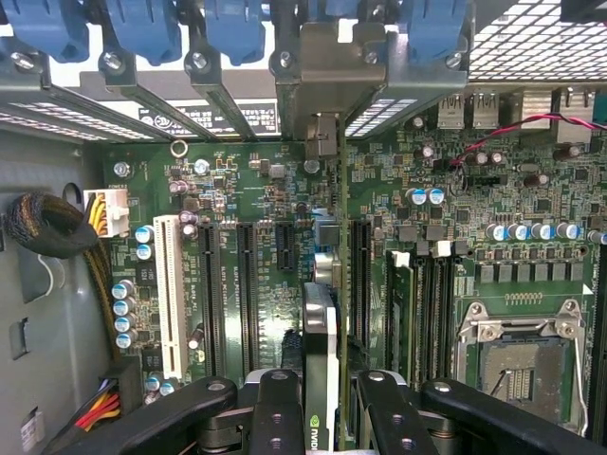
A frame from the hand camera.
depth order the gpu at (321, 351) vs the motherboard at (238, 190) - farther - the motherboard
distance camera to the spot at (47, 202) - 15.0 centimeters
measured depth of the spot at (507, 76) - 15.6 centimeters
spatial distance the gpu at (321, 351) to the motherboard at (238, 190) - 10.5 centimeters
